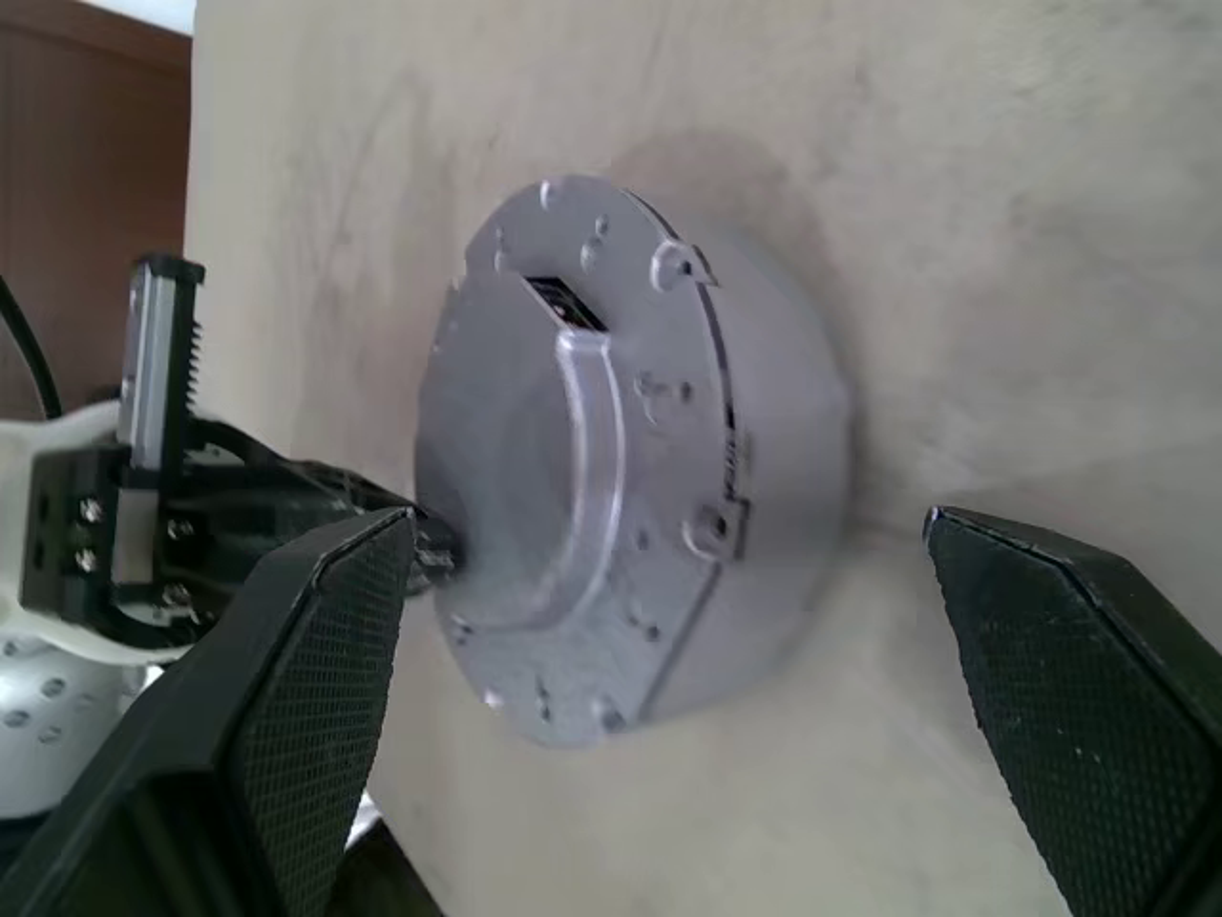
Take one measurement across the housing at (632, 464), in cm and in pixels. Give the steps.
Physical size ≈ 7.8 cm
Edges: (632, 193), (632, 726)
Size in pixels = 726 - 193 = 533 px
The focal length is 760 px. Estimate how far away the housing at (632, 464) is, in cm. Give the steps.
Distance = focal length × physical size / size in pixels = 760 × 7.8 / 533 = 11.1 cm
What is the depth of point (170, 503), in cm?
15.9
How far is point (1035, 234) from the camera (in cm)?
9.5
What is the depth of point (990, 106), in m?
0.10
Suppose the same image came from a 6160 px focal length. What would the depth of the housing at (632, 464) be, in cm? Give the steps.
Distance = focal length × physical size / size in pixels = 6160 × 7.8 / 533 = 90.1 cm
